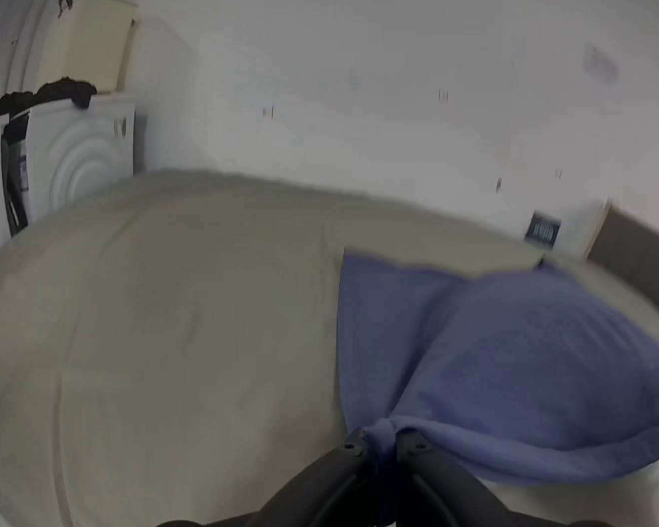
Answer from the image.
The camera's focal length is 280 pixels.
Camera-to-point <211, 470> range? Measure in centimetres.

15.7

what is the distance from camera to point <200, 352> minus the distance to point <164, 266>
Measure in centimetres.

-12.8

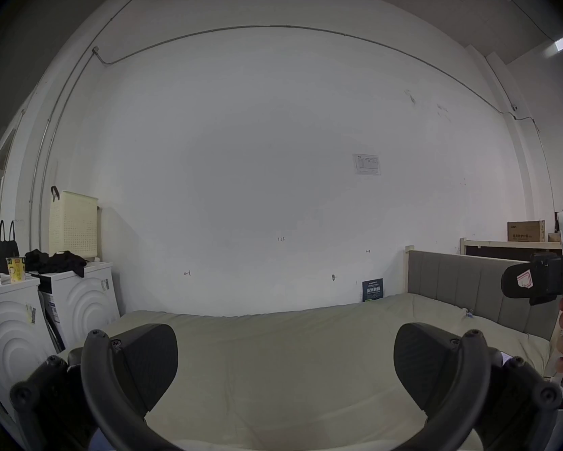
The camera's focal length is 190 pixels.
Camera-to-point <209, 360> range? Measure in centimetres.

60.2

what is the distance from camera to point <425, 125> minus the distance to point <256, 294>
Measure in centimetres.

20.9

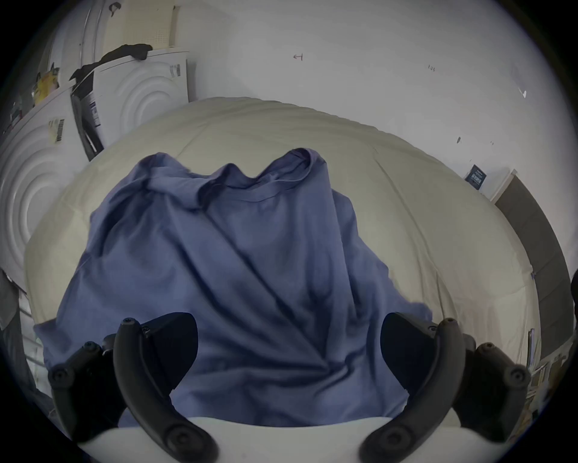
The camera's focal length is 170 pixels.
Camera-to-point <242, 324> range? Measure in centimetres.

12.0

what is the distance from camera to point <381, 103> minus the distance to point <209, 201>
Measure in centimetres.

43.2

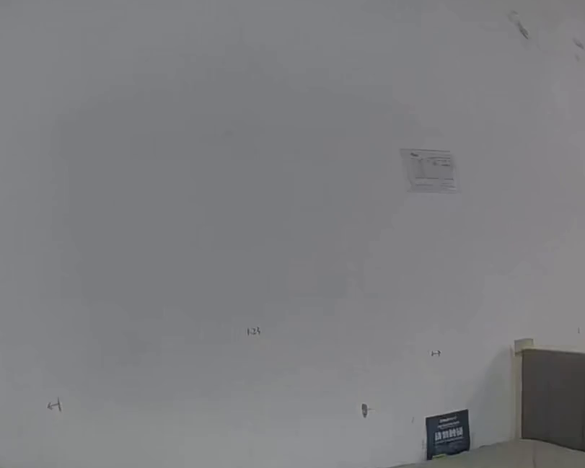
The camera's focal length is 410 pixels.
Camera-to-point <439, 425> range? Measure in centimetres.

124.1

